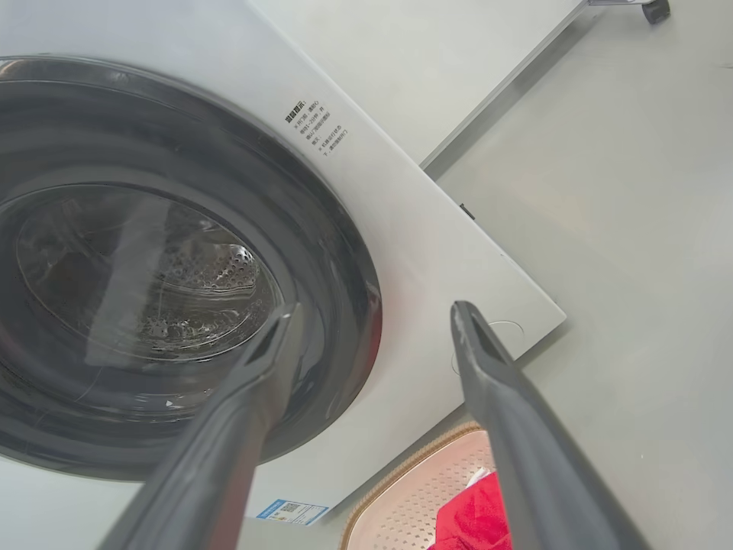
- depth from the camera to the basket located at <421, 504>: 46.3 cm
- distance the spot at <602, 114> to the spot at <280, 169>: 72.3 cm
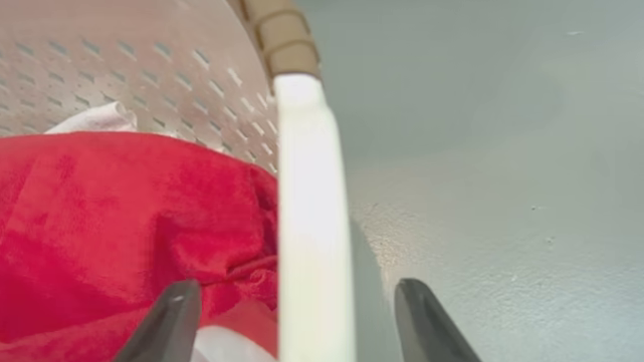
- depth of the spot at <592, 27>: 23.8 cm
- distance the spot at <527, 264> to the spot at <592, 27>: 11.1 cm
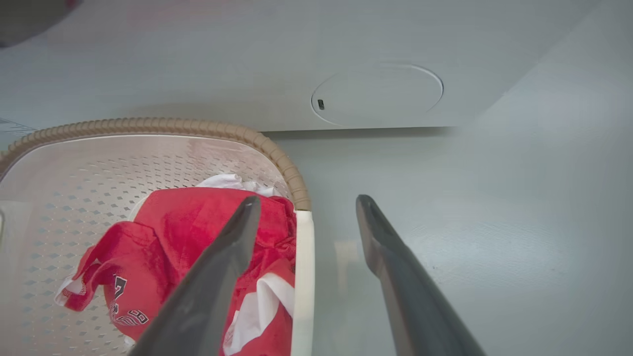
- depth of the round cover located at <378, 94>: 22.8 cm
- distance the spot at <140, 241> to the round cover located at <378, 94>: 24.8 cm
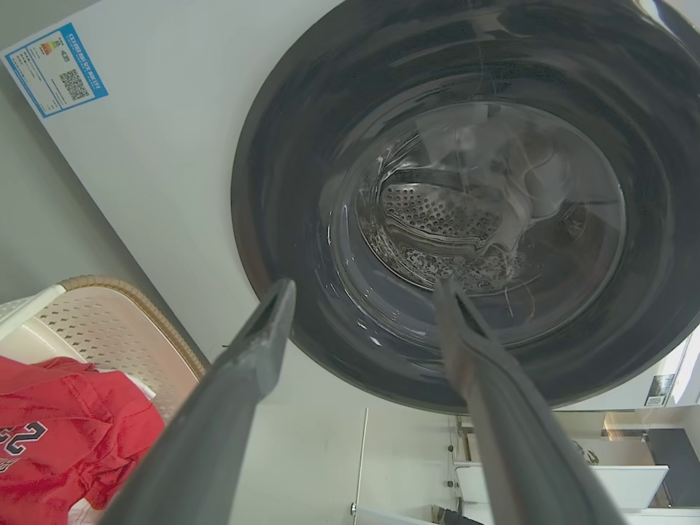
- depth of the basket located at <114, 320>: 40.1 cm
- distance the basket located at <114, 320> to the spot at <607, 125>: 51.5 cm
